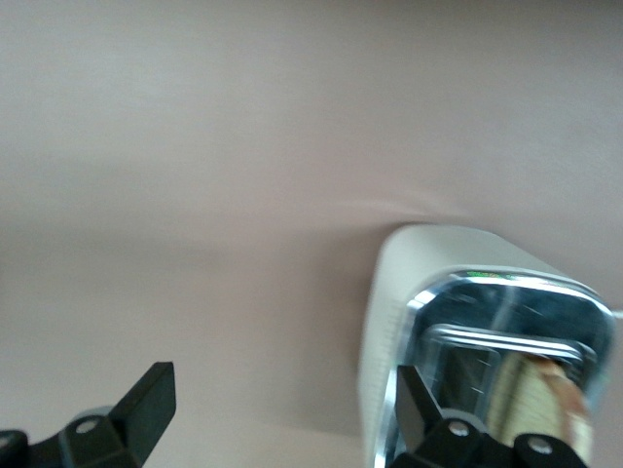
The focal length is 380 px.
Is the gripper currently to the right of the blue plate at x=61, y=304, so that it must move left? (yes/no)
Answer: I can't answer that: there isn't a blue plate in the photo.
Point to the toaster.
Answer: x=399, y=293
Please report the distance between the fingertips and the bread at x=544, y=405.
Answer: 196 millimetres
